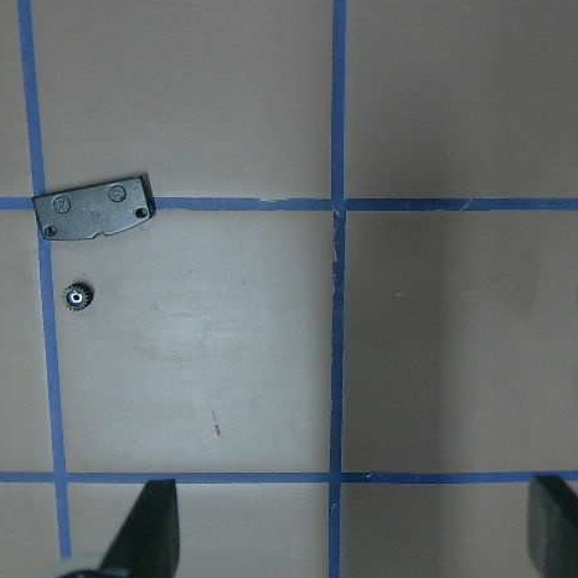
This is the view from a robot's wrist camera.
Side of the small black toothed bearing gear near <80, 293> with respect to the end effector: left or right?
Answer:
Left, no doubt.
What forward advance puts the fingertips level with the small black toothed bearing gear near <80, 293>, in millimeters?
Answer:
310 mm from the fingertips.
